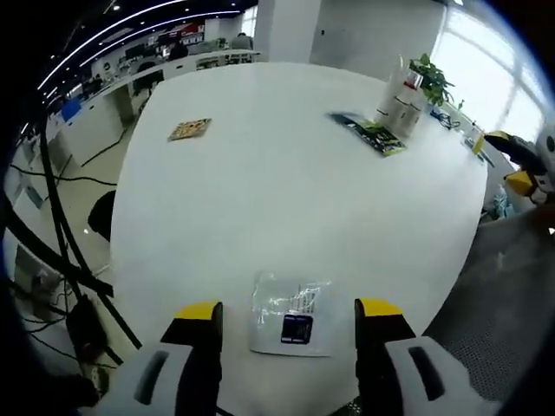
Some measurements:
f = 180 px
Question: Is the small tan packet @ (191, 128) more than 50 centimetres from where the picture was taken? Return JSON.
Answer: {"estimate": false}

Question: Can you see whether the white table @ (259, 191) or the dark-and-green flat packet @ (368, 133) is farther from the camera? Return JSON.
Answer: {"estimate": "dark-and-green flat packet"}

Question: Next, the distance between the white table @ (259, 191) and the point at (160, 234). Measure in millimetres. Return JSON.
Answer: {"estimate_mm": 106}

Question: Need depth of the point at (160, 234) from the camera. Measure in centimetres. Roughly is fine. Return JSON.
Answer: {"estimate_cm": 14}

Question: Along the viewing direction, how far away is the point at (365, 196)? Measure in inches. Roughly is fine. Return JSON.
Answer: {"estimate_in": 8}

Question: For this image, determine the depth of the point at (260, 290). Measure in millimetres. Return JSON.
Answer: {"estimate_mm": 126}

